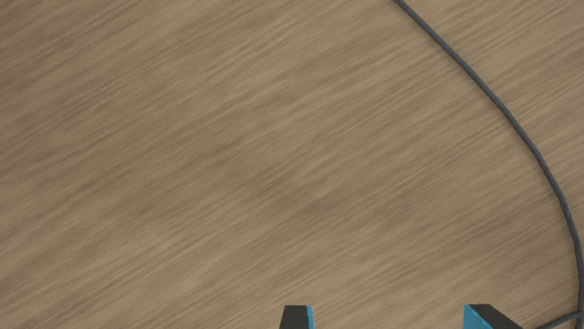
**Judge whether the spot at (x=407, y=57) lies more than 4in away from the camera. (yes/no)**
yes

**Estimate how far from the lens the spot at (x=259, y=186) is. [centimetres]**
approx. 17cm

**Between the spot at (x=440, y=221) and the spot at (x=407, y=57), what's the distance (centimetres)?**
approx. 9cm

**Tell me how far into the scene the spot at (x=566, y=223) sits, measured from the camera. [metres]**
approx. 0.18m

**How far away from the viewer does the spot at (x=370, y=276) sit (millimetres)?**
approx. 181mm

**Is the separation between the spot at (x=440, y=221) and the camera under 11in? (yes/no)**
yes

